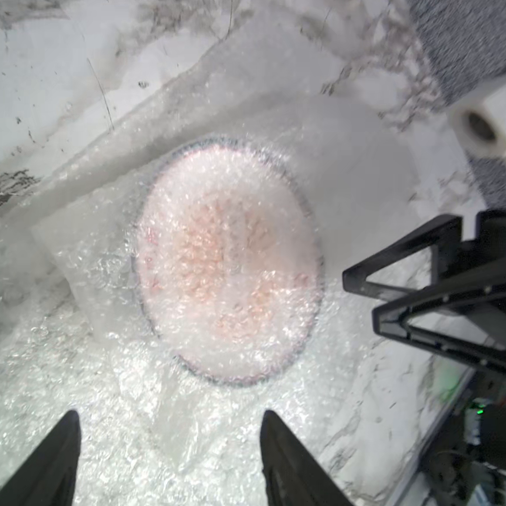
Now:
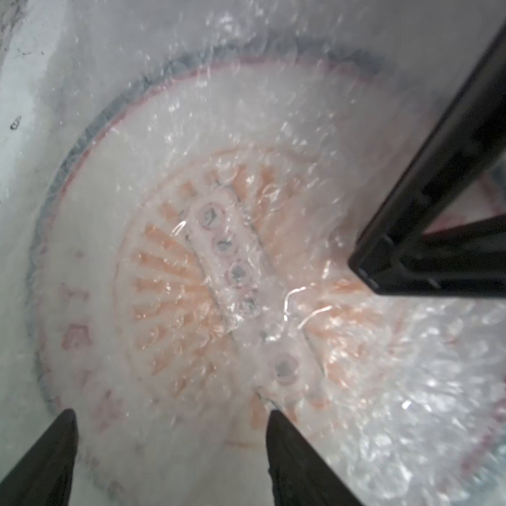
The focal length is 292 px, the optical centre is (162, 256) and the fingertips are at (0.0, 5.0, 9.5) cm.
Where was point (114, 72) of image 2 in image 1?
[215, 119]
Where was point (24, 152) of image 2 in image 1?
[143, 107]
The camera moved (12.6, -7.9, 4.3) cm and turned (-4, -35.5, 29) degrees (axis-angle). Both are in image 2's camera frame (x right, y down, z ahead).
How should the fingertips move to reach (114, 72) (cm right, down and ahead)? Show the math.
In image 1: (215, 119)
Lens distortion: small
Corrected for the turn = (215, 119) rotated by (4, 35.5, -29) degrees = (334, -16)
Shift in x = 334 − 114 = 220 px
Pixels from centre = 334 − 162 = 172 px
Depth = (focal length × move right − pixels from centre × move ahead) ÷ shift = (292 × 12.6 − 172 × 4.3) ÷ 220 = (3679.2 − 739.6) ÷ 220 = 2939.6 ÷ 220 = 13.4 cm
Right of the camera ≈ -2.2 cm
Down from the camera ≈ -7.9 cm
Offset = (right, down, depth) − fingertips = (-2.2, -7.9, 13.4) − (0.0, 5.0, 9.5) = (-2.2, -12.9, 3.9) cm
Between the fingers? no
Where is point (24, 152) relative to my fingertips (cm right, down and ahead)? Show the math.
In image 1: (143, 107)
Lens distortion: small
Corrected for the turn = (143, 107) rotated by (4, 35.5, -29) degrees = (244, 51)
Shift in x = 244 − 24 = 220 px
Pixels from centre = 244 − 162 = 82 px
Depth = (focal length × move right − pixels from centre × move ahead) ÷ shift = (292 × 12.6 − 82 × 4.3) ÷ 220 = (3679.2 − 352.6) ÷ 220 = 3326.6 ÷ 220 = 15.1 cm
Right of the camera ≈ -7.1 cm
Down from the camera ≈ -5.1 cm
Offset = (right, down, depth) − fingertips = (-7.1, -5.1, 15.1) − (0.0, 5.0, 9.5) = (-7.1, -10.1, 5.6) cm
Between the fingers? no
